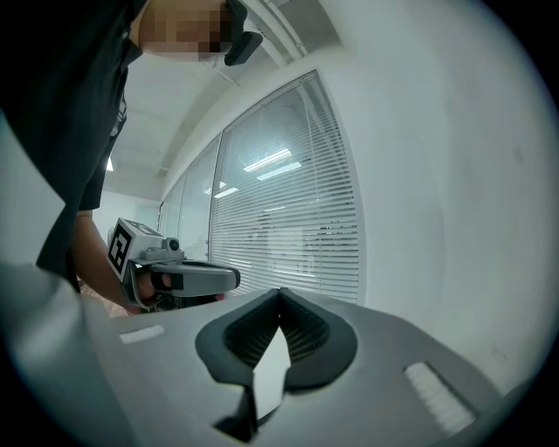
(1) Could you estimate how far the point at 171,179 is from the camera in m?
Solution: 2.82 m
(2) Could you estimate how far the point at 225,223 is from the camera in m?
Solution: 0.98 m
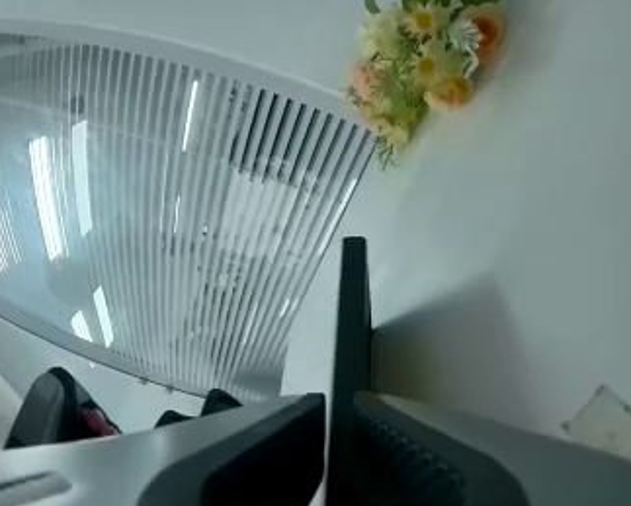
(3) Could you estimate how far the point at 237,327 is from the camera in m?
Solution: 0.81 m
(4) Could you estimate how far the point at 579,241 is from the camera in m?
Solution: 0.09 m
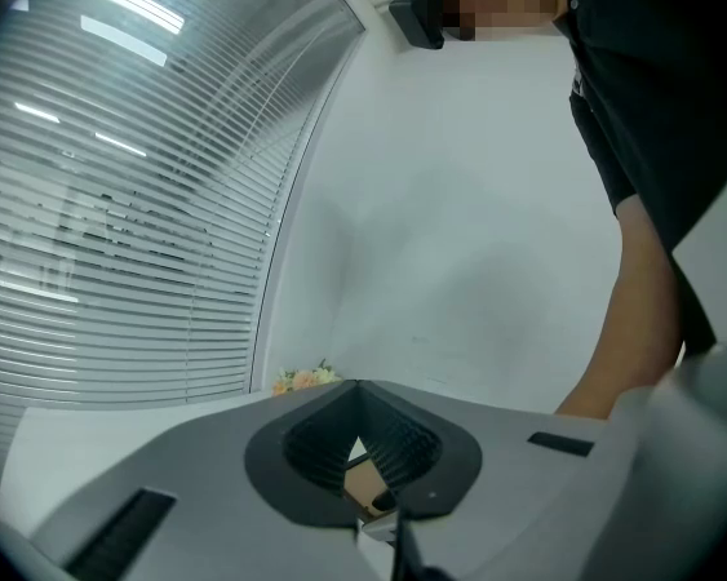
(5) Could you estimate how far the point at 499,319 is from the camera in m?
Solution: 0.47 m
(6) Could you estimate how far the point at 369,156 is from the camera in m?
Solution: 0.75 m
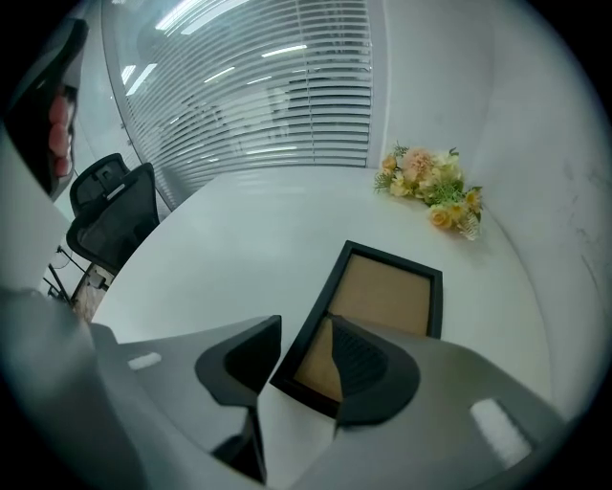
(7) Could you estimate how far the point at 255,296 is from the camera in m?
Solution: 0.14 m
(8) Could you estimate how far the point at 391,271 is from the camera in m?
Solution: 0.14 m
